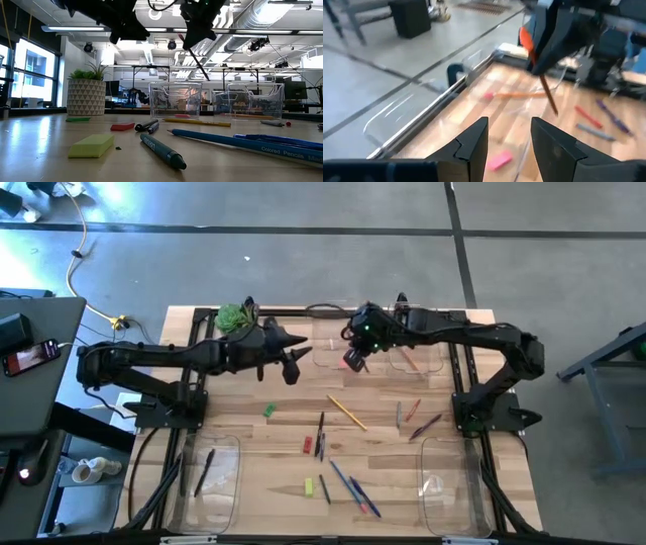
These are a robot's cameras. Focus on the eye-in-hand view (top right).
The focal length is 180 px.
Question: what move, relative to the hand itself, reaches the pink eraser located at (x=499, y=159)
Report lengths in inches.
Answer: Left by 0.2 inches, down by 7.2 inches and forward by 7.4 inches

Question: What is the remaining forward travel for the fingers to reach the orange-tan pencil located at (x=518, y=95), in inches?
Answer: ~15.0 inches

Question: Do I correct left or right to get aligned with the orange-tan pencil located at (x=518, y=95)?
Answer: Right

